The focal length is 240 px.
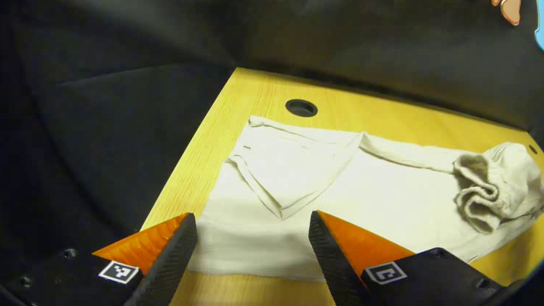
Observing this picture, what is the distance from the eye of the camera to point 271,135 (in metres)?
0.295

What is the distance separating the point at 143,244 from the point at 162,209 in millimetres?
92

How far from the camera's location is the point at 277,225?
0.201m

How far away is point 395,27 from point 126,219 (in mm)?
733

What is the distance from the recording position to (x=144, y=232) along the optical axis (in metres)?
0.117

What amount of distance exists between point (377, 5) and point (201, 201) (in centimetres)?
41.1

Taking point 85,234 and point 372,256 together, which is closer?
point 372,256

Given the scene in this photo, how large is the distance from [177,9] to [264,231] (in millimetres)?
381

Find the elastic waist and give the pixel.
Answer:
(480, 190)

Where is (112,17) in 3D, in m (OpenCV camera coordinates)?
(-0.255, -0.236, 0.247)

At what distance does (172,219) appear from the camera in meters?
0.142

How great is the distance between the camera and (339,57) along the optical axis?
378mm

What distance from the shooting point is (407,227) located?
0.215 m

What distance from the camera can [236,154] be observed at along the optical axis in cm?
25.3

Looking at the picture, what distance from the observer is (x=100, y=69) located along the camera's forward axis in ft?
0.967

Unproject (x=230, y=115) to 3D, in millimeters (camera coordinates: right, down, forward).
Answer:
(-59, -59, 322)

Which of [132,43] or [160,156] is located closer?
[132,43]

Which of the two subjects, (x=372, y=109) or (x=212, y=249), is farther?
(x=372, y=109)
